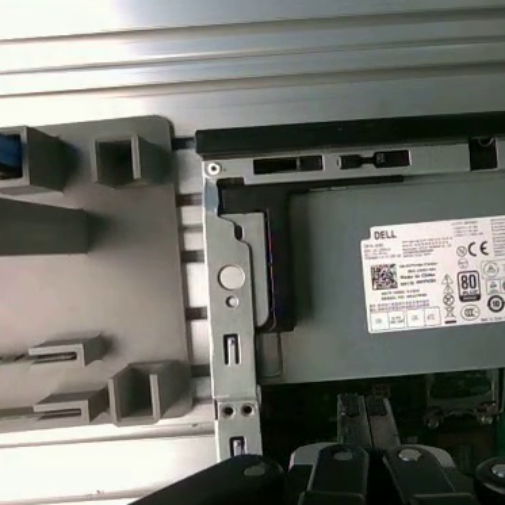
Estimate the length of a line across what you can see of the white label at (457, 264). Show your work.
Real size ≈ 4.1 cm
Endpoints: (454, 221), (463, 323)
Size in the image = √((463 − 454)² + (323 − 221)²) = 102 px
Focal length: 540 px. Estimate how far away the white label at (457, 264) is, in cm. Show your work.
Depth = focal length × real size ÷ size in the image = 540 × 4.1 ÷ 102 = 21.7 cm
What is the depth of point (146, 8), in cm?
37.8
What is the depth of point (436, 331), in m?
0.215
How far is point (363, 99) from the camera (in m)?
0.377
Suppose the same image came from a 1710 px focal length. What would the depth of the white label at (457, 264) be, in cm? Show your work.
Depth = focal length × real size ÷ size in the image = 1710 × 4.1 ÷ 102 = 68.7 cm
